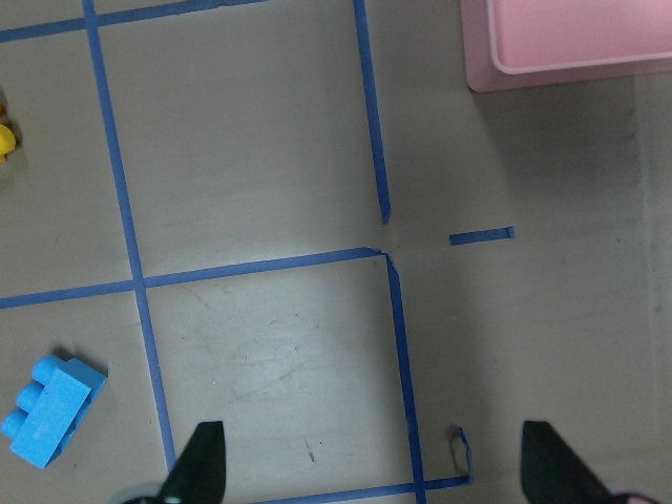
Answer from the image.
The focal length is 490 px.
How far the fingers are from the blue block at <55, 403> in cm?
40.1 centimetres.
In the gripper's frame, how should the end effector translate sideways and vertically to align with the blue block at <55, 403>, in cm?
Left: 27.4 centimetres, then down: 11.1 centimetres.
